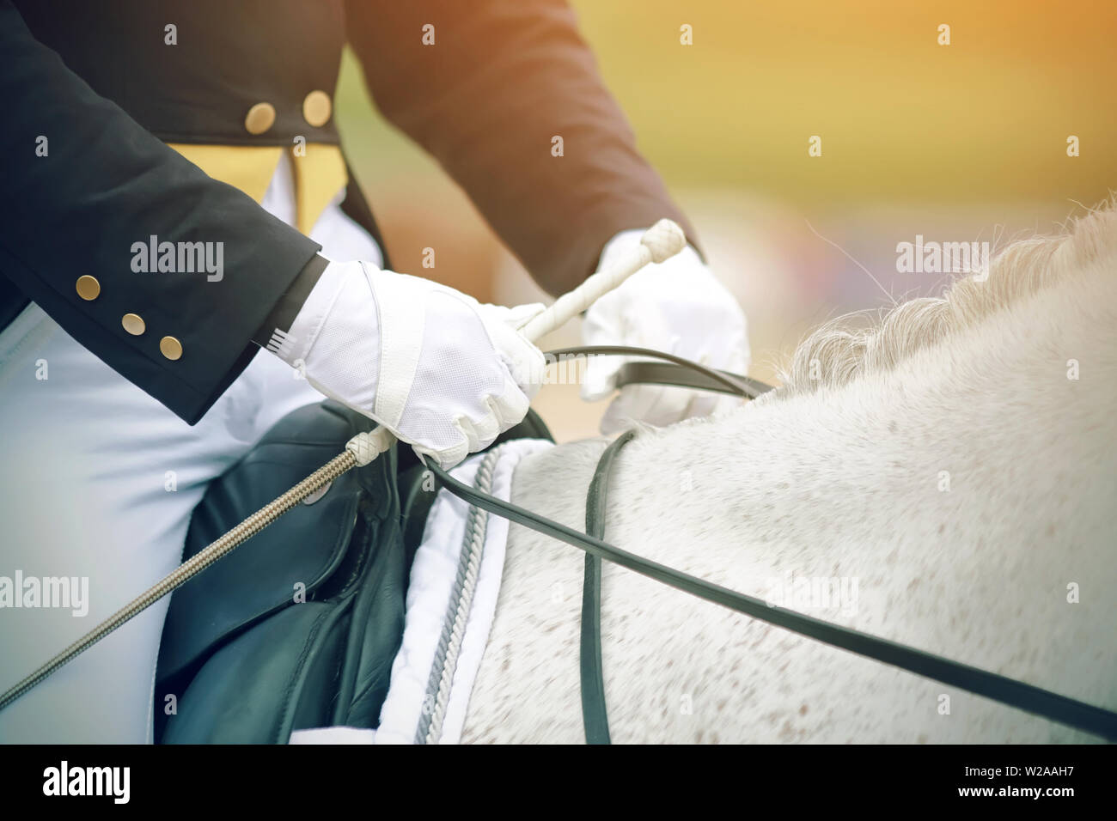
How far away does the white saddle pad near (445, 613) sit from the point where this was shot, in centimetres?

54.4

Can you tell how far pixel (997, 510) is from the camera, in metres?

0.456

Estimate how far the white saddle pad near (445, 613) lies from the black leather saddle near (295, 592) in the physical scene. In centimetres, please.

9.3

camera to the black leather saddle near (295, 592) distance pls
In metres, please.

0.563

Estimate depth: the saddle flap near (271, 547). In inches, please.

23.3

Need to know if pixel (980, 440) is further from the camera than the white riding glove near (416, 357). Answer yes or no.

no

